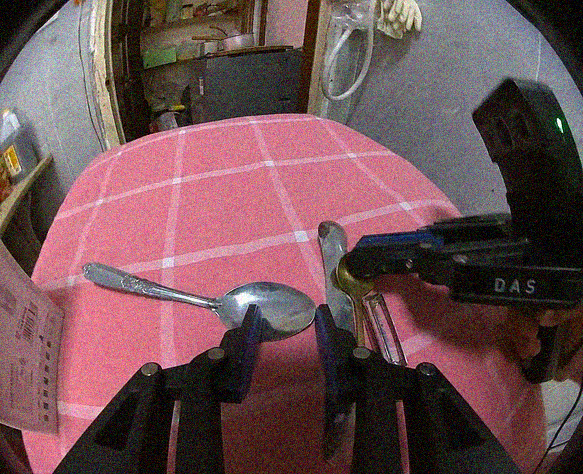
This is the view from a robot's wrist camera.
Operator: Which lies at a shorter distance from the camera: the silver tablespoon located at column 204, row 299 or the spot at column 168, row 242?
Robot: silver tablespoon located at column 204, row 299
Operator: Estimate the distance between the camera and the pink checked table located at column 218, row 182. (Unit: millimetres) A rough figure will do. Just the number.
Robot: 205
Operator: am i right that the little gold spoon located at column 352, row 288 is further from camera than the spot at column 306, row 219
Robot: Nope
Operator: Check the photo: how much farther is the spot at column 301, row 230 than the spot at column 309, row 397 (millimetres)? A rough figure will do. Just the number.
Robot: 77
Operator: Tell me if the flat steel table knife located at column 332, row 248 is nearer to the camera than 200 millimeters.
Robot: Yep
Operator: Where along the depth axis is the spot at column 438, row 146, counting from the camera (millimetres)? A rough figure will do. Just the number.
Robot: 462
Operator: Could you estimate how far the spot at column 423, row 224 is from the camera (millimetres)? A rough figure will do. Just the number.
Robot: 171
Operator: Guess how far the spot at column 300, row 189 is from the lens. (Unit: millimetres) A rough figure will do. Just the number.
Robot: 204
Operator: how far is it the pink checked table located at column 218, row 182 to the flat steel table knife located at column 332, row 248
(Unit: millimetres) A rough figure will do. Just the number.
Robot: 130
